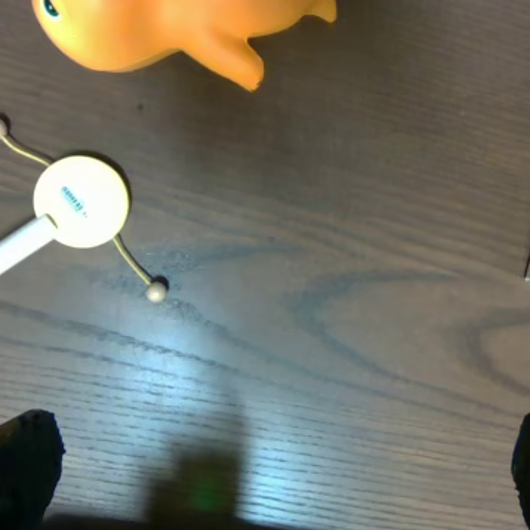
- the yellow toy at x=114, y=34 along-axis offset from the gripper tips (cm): 16
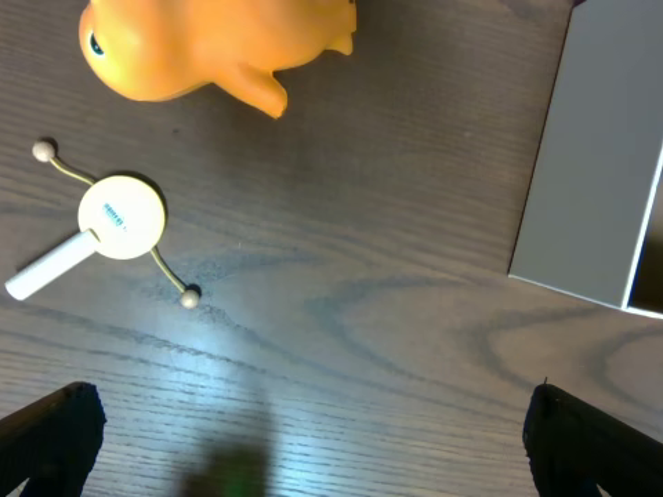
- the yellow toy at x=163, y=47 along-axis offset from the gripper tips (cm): 16
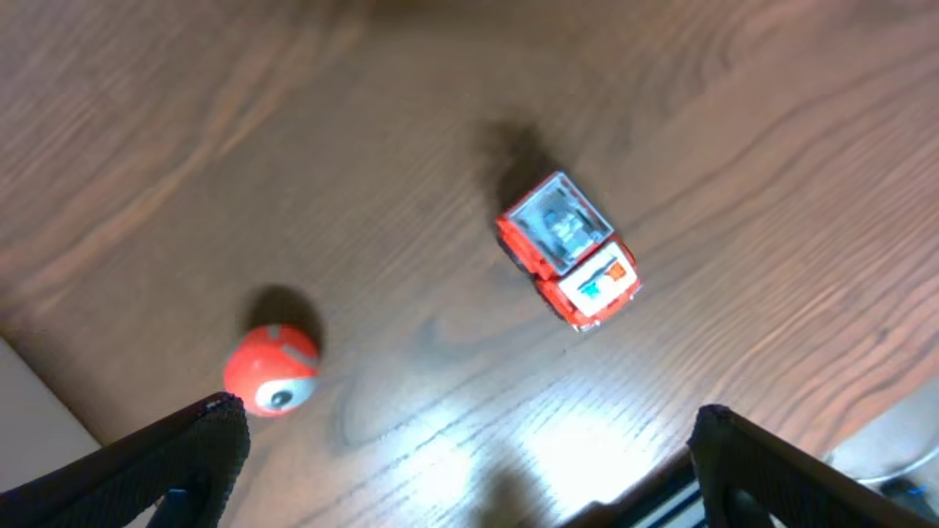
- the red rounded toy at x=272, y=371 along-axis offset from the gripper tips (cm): 16
